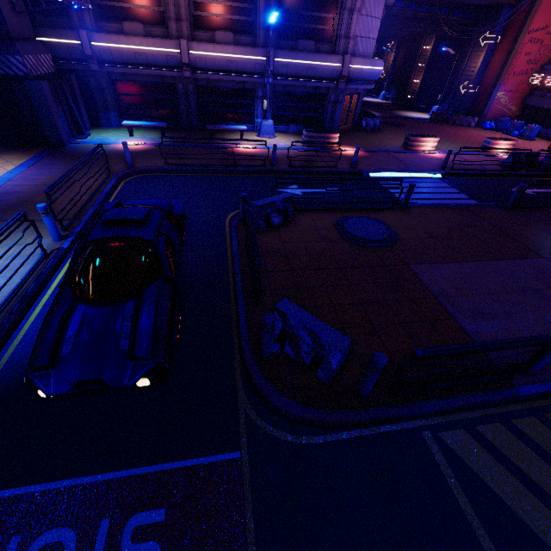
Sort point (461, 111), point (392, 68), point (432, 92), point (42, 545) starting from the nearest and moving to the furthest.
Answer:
point (42, 545)
point (461, 111)
point (432, 92)
point (392, 68)

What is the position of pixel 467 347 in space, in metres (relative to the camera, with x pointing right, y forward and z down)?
(2.96, 4.25, 1.11)

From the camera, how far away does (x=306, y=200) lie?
460 inches

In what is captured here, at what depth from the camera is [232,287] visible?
7102 millimetres

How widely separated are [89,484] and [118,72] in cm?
2088

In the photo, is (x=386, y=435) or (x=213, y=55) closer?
(x=386, y=435)

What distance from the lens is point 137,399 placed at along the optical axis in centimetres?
471

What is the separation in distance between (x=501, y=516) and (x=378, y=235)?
707cm

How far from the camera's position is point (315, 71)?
17312mm

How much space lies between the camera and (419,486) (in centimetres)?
403

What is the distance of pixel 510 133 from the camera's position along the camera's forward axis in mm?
26312

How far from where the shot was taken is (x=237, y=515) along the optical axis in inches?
143

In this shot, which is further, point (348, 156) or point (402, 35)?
point (402, 35)

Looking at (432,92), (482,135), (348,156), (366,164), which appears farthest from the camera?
(432,92)

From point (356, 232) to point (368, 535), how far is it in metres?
7.51

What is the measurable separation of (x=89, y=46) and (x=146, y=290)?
1772 cm

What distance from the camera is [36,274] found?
667 centimetres

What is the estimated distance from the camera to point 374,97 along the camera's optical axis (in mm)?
42719

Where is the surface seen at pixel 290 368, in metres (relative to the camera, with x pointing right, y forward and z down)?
(0.28, 5.18, 1.74)

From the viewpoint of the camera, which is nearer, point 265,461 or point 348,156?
point 265,461

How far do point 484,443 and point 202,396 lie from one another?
15.7ft

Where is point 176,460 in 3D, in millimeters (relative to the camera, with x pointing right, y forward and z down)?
(-1469, 4070, 2728)

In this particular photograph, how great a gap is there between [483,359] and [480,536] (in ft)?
7.91
